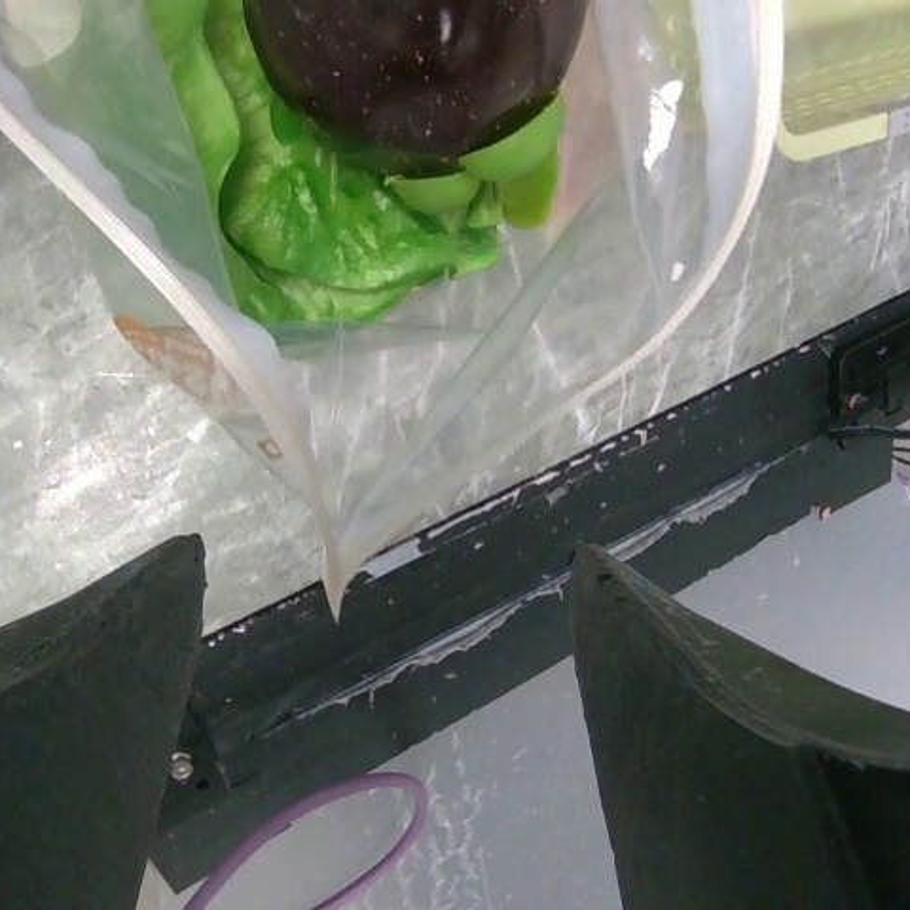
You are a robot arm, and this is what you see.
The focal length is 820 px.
> How far to the left or right of where the gripper is pointing is the bag at [378, 383]? Answer in a sentence.
I need to move sideways to line up with the bag at [378, 383], and the move is 14 mm left.
> How far ahead of the fingertips, in the direction they point, is the bag at [378, 383]? Answer in a sentence.
The approach-axis offset between the TCP and the bag at [378, 383] is 184 mm.
